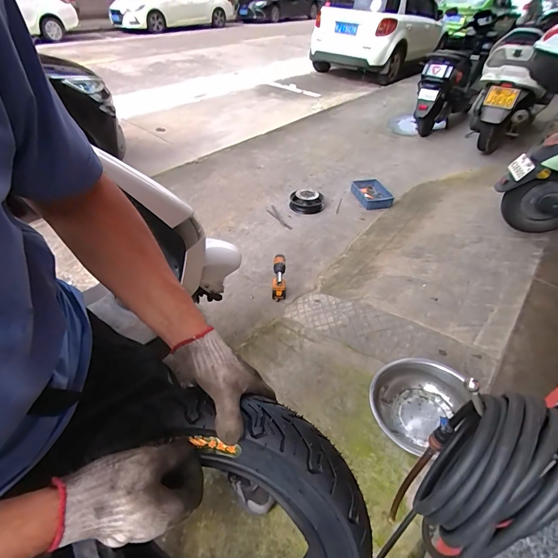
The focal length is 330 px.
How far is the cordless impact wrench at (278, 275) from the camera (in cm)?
182.9
